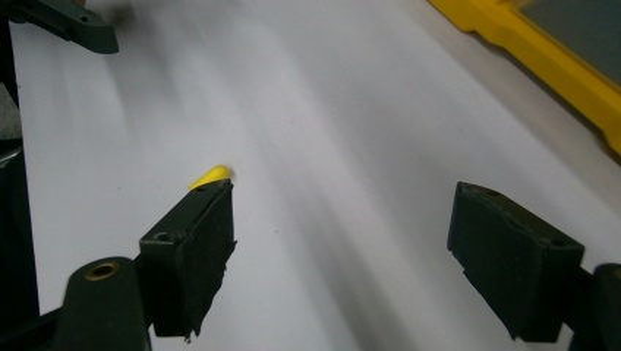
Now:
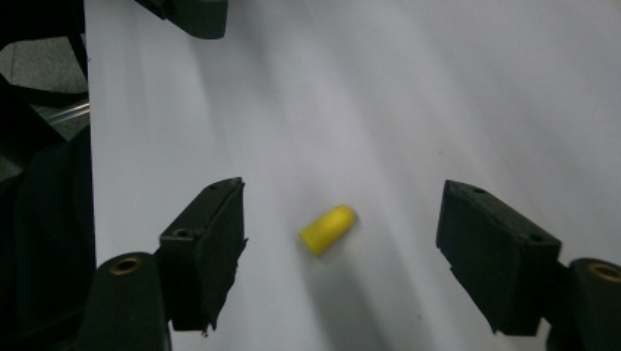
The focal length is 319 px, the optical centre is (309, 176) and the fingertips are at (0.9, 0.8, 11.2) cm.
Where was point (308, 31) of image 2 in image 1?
[200, 47]
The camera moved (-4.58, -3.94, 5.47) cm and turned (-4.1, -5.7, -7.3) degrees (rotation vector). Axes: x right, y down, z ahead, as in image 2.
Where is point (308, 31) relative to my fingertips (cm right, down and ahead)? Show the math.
Match in image 1: (200, 47)
Lens distortion: small
Corrected for the turn = (200, 47) rotated by (4.1, 5.7, 7.3) degrees = (250, 12)
Disparity in x = 250 - 308 = -58 px
Pixels from centre = 250 - 309 = -59 px
Depth = (focal length · move right - pixels from centre · move ahead) / disparity = (319 · (-4.58) - (-59) · 5.47) / (-58) = (-1461.02 - (-322.73)) / (-58) = -1138.29 / (-58) = 19.6 cm
Right of the camera = (x - centre x) · depth / focal length = (308 - 309) · 19.6 / 319 = -0.1 cm
Down from the camera = (y - centre y) · depth / focal length = (31 - 176) · 19.6 / 319 = -8.9 cm
Offset = (right, down, depth) - fingertips = (-0.1, -8.9, 19.6) - (0.9, 0.8, 11.2) = (-1.0, -9.7, 8.4) cm
Is that point where the fingertips would close? no
